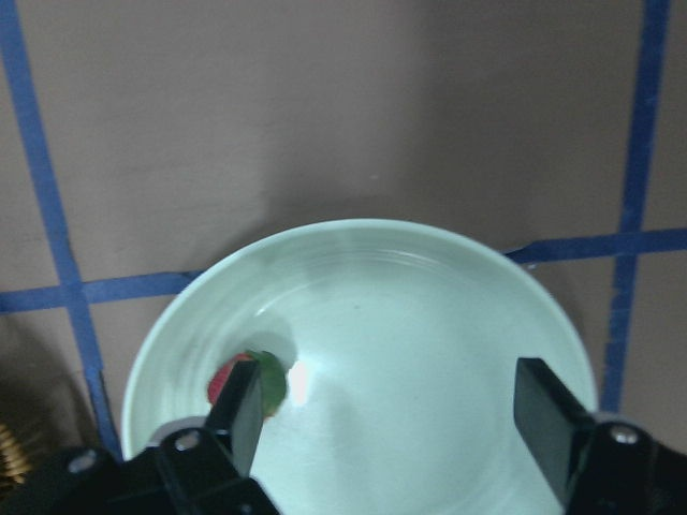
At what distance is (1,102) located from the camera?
192 millimetres

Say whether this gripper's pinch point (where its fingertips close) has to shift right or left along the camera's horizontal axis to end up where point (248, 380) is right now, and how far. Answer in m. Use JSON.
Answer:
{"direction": "left", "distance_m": 0.039}

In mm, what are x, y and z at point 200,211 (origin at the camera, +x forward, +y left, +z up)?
(205, 62, 18)

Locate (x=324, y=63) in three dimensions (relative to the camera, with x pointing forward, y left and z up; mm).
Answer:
(189, 10, 72)

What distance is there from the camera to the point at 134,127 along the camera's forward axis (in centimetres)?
19.5

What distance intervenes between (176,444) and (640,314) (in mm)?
202

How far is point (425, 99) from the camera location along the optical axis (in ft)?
0.631

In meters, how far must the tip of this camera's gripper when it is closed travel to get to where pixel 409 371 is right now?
0.066

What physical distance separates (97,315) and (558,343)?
196mm

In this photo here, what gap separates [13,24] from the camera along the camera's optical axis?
18.4cm

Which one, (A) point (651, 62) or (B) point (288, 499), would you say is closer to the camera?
(A) point (651, 62)

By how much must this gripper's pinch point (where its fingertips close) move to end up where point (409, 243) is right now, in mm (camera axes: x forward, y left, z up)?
(34, -11, 43)

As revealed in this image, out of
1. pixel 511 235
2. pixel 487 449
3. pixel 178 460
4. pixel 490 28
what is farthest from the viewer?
pixel 487 449

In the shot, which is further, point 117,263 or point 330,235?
point 117,263

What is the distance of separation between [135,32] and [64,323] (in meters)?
0.126

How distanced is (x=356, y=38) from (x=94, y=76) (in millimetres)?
100

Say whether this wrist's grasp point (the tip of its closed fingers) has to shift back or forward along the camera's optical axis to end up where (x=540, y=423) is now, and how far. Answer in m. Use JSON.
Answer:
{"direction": "back", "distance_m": 0.031}

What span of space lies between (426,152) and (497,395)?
0.368ft

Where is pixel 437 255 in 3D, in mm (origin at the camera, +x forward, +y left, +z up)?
(196, -33, 0)

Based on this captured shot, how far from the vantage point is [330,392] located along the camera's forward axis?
22.5 cm

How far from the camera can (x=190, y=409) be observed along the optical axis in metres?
0.221

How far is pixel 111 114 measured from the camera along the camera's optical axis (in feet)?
0.636

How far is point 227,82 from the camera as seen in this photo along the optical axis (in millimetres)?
191

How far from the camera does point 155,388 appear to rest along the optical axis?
209 millimetres

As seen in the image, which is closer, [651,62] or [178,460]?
[178,460]

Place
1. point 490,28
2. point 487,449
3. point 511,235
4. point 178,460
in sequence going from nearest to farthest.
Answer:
point 178,460 → point 490,28 → point 511,235 → point 487,449

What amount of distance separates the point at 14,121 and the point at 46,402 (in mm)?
126
